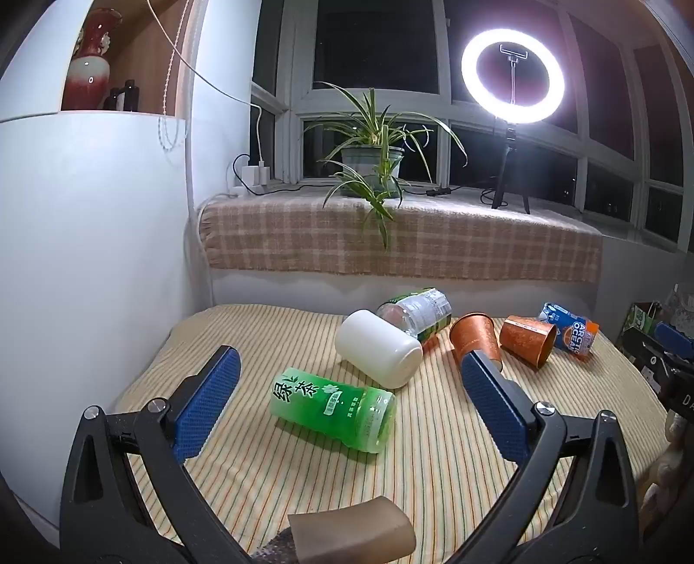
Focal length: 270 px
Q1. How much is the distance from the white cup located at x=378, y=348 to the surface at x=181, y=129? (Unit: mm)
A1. That's roughly 536 mm.

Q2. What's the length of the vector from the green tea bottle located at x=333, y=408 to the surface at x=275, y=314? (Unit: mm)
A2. My estimate is 286 mm.

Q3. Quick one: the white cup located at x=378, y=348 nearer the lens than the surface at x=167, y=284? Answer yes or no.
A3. Yes

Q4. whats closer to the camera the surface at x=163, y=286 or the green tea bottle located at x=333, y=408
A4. Should be the green tea bottle located at x=333, y=408.

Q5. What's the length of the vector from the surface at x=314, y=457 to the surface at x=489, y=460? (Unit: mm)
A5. About 181 mm.

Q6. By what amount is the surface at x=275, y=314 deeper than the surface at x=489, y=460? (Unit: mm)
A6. By about 276 mm.

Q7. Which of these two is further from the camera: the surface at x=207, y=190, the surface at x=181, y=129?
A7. The surface at x=207, y=190, it's more distant.

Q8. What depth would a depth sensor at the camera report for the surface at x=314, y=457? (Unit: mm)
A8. Approximately 216 mm.

